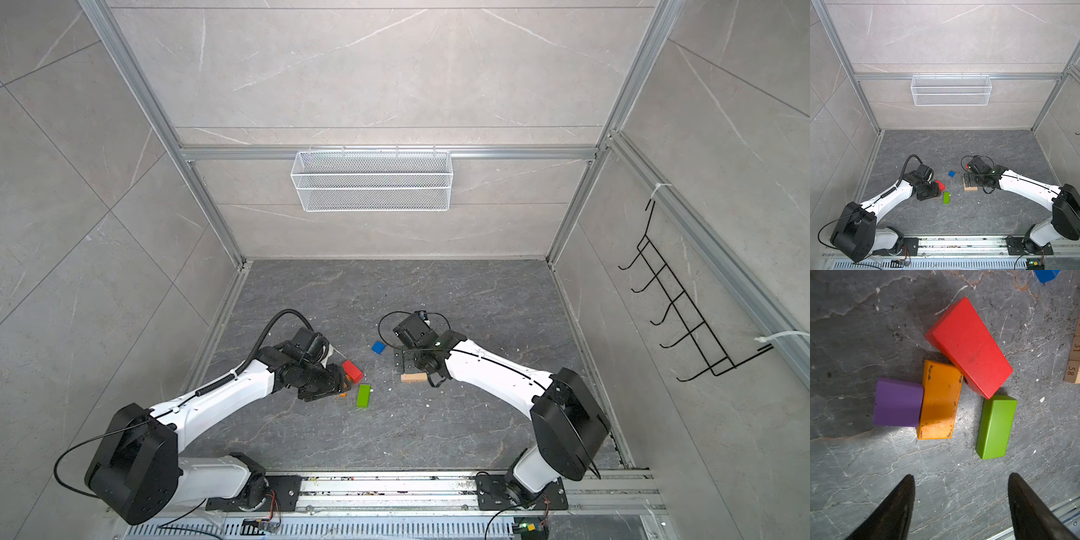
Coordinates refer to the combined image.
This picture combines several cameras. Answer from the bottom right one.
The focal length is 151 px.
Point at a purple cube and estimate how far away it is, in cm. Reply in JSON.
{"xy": [897, 402], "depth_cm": 10.3}
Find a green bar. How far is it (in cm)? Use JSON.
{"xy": [996, 426], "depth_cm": 14.7}
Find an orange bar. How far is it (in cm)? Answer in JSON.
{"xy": [940, 399], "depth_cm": 11.8}
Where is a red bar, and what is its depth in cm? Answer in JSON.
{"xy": [968, 347], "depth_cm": 9.8}
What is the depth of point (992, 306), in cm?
12.7
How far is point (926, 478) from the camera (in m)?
0.15
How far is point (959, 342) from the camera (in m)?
0.10
